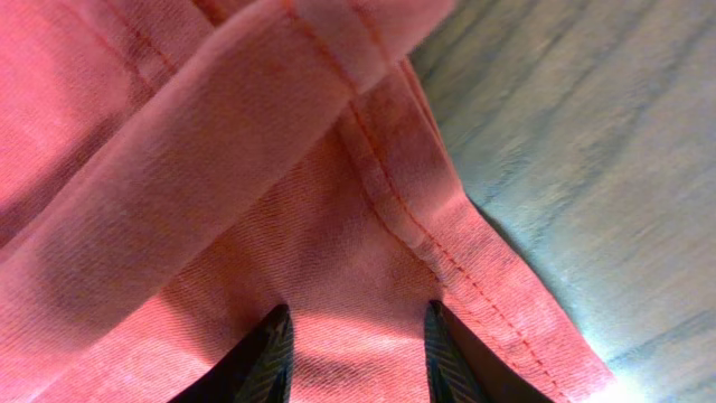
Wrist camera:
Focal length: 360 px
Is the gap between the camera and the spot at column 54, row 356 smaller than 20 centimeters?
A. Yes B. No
A
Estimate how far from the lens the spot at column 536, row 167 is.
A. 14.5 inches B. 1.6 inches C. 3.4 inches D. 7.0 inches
C
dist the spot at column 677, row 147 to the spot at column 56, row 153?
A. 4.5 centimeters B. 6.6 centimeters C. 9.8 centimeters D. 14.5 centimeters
D
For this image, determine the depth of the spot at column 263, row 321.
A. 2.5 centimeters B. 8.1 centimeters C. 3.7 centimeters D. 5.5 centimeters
B
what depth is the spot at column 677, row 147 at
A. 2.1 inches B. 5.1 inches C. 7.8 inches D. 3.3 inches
D
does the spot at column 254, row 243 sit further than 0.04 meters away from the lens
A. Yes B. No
A
